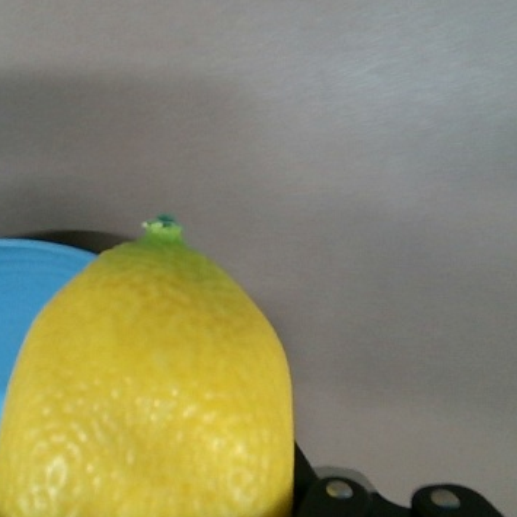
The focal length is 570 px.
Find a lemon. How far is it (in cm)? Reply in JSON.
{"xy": [144, 440], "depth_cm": 9.2}
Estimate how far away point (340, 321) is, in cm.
24.1
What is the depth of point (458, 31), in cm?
21.4
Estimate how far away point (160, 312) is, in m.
0.104
